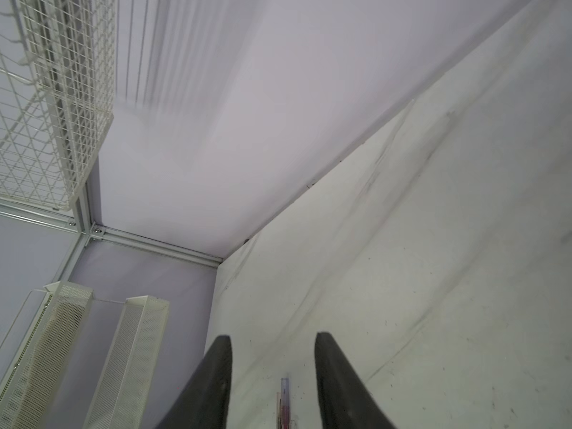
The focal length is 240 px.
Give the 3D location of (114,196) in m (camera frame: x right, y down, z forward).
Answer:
(-0.414, -0.041, 0.552)

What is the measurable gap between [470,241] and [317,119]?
24.7 cm

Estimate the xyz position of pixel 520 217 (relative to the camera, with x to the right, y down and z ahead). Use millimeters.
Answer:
(165, 2, 182)

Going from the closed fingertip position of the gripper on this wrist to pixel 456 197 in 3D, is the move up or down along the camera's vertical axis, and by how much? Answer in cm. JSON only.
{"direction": "up", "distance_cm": 6.3}

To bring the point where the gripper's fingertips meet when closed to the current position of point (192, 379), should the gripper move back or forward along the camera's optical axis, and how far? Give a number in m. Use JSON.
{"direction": "back", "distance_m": 0.025}

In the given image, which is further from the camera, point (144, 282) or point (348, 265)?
point (144, 282)

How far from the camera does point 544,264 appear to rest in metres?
0.166

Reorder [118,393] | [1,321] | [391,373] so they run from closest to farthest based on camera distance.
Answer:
[391,373], [118,393], [1,321]

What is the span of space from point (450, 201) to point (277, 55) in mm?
242

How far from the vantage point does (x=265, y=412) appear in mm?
363

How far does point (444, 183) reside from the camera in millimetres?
235

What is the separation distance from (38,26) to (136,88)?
10.6 cm

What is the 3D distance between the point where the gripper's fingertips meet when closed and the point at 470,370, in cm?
16.9

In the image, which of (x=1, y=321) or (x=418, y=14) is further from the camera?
(x=1, y=321)

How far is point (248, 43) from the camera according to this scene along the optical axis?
0.281m

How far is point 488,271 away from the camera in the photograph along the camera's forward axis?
189 mm

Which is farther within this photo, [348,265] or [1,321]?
[1,321]

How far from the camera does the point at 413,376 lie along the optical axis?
0.691ft

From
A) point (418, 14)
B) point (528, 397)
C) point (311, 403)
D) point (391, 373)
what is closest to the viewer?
point (528, 397)

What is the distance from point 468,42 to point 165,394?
874mm

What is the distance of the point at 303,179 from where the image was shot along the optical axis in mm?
473

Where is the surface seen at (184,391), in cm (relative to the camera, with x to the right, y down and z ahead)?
(-2.9, 4.6, 6.6)

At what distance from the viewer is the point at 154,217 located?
62.7cm

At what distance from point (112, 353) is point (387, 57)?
31.11 inches

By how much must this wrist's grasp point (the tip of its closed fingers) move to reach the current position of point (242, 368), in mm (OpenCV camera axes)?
(-79, 224, 363)

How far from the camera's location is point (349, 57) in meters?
0.295

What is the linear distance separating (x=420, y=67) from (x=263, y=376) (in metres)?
0.467
